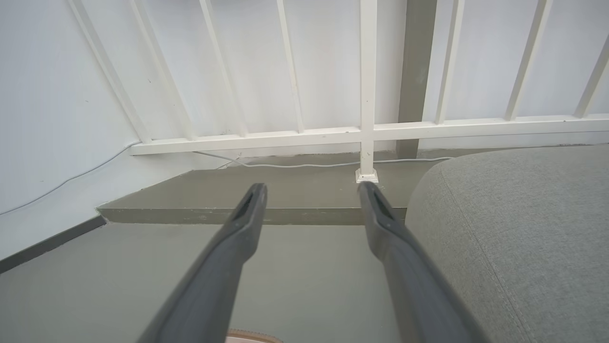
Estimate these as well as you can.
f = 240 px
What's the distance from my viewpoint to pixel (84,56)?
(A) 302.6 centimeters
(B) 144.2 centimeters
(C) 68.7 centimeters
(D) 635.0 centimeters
C
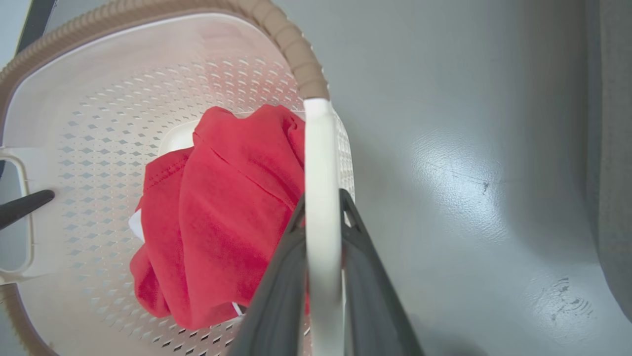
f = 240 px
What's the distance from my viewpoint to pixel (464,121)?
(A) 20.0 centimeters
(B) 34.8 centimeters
A
